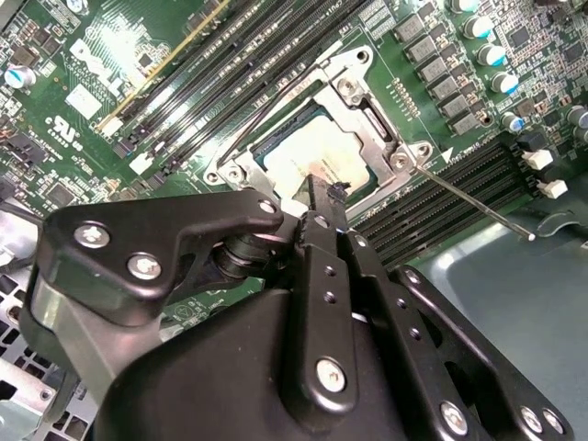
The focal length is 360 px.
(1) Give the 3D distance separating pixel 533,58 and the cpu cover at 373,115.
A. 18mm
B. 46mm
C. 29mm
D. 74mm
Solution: D.
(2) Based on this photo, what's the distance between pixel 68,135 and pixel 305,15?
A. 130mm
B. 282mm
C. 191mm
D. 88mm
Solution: A.
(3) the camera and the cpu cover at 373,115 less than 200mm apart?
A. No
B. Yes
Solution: B.
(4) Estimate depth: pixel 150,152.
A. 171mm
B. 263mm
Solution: A.
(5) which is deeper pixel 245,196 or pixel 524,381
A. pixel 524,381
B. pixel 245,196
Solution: B.
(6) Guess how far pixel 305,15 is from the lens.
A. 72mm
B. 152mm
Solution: B.
